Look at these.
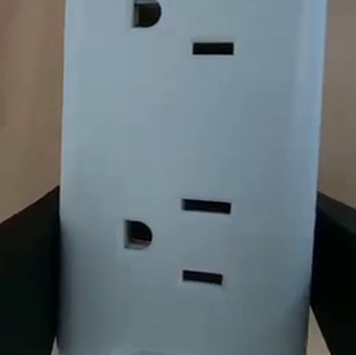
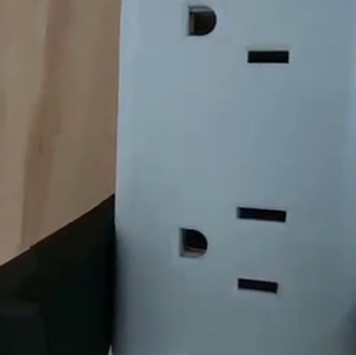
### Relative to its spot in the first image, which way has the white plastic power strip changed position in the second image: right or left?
Right

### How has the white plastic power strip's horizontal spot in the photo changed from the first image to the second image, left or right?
Right

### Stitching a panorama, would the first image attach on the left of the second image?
No

